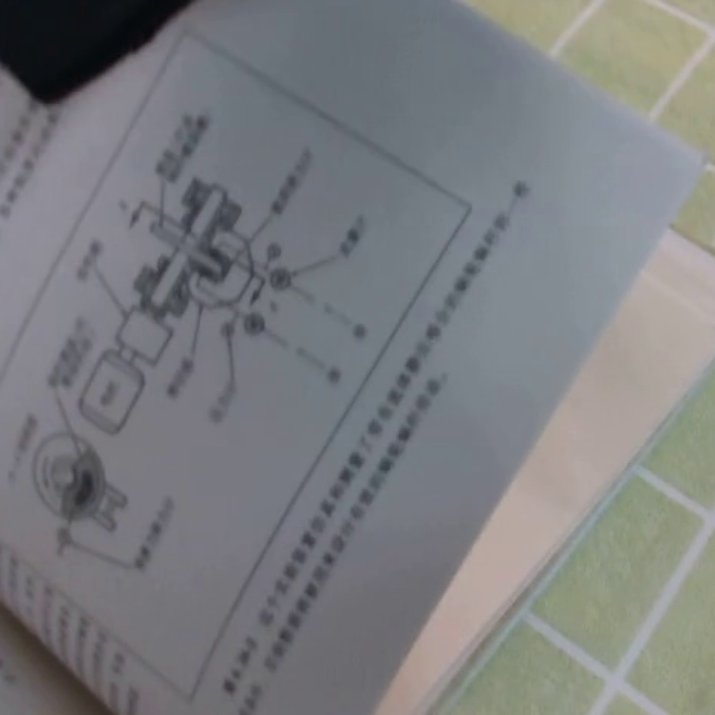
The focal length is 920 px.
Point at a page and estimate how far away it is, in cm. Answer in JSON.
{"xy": [313, 260], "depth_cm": 17.8}
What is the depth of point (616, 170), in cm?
16.9
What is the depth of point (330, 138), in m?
0.177
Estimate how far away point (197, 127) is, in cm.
18.1
